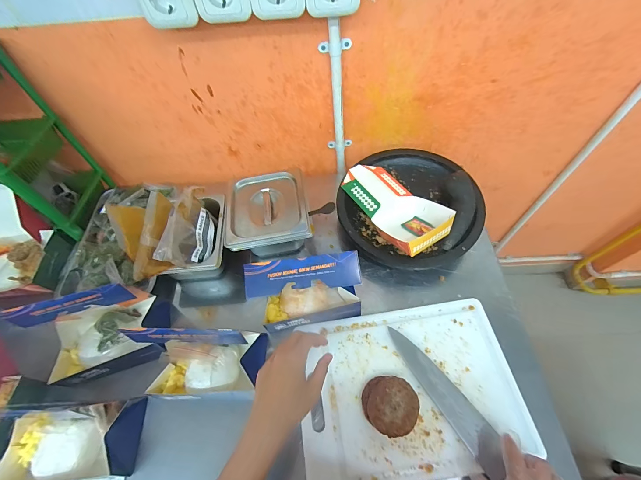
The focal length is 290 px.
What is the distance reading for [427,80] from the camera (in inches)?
23.77

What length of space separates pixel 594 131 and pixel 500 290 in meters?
0.52

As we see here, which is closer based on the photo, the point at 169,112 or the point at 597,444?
the point at 169,112

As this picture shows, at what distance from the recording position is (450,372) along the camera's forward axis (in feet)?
1.59

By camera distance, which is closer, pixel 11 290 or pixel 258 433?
pixel 258 433

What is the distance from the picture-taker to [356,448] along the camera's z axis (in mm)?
441

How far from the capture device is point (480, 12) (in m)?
0.50

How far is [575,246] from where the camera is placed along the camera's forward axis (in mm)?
1242

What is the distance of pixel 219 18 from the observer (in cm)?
46.0

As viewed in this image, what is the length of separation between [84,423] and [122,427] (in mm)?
56

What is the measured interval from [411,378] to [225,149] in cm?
66.2

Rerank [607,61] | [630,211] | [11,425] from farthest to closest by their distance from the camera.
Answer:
[630,211] → [607,61] → [11,425]

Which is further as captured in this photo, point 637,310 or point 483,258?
point 637,310

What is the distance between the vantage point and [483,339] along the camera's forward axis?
0.51 metres

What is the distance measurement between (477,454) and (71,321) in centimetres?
71.0

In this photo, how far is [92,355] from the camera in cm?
50.8

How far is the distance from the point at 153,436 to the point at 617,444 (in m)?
1.72

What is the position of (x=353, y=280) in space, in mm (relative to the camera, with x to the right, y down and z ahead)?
(51, 61, 445)

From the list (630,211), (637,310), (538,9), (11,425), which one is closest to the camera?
(11,425)

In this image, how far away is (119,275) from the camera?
569mm

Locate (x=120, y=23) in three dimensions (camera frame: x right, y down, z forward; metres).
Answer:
(-0.348, -0.377, 0.511)

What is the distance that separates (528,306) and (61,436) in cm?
171.4

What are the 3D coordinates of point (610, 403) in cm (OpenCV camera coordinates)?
(122.2, 69.1, 123.7)
